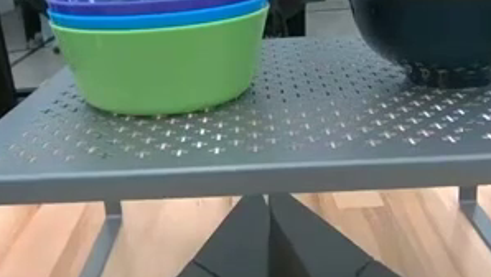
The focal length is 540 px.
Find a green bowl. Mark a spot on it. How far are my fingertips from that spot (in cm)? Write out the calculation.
Where the fingertips would meet: pixel (273, 214), depth ≈ 10.9 cm
Green bowl: pixel (173, 70), depth ≈ 24.9 cm
Ahead = object depth − fingertip depth = 24.9 − 10.9 = 14.0 cm
Right of the fingertips ≈ -3.3 cm
Down from the fingertips ≈ -4.3 cm
Total distance = √(ahead² + right² + down²) = √(14.0² + (-3.3)² + (-4.3)²) = 15.0 cm
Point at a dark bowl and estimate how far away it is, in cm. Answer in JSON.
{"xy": [455, 35], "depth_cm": 23.6}
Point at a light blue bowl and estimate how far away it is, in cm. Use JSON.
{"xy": [187, 18], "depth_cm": 23.9}
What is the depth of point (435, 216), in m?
0.443
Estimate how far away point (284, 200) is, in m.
0.101
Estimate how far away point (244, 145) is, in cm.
22.6
